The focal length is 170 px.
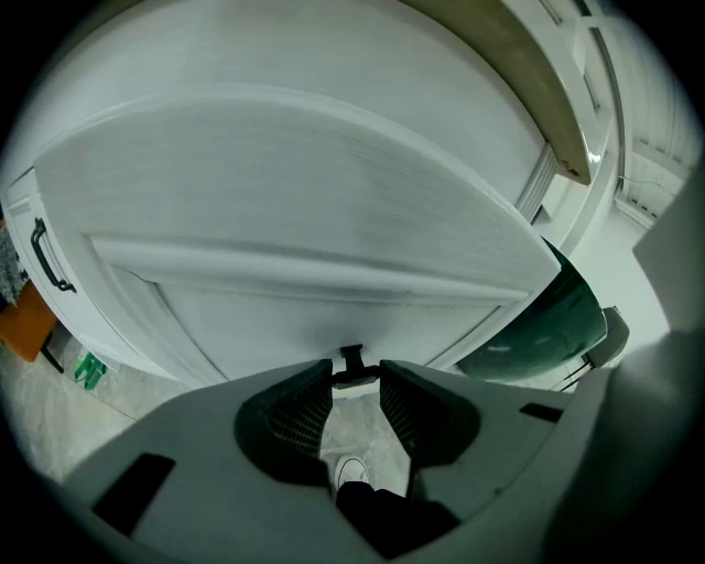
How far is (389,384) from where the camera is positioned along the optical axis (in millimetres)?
86

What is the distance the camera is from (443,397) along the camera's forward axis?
0.163ft

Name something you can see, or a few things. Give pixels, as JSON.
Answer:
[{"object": "white drawer", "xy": [329, 220]}, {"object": "orange chair", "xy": [23, 324]}]
